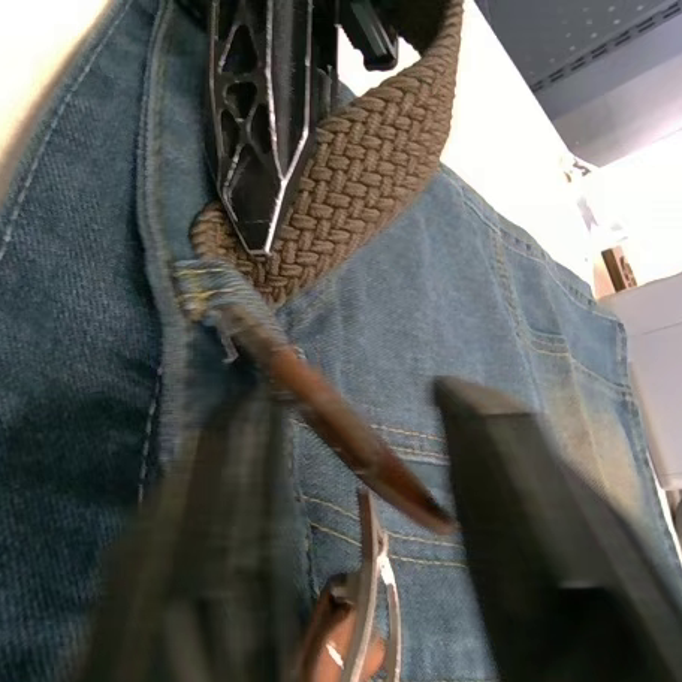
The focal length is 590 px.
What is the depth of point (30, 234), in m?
0.113
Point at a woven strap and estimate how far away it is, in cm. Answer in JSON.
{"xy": [374, 157], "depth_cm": 14.3}
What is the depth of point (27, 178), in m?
0.113
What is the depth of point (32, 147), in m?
0.119
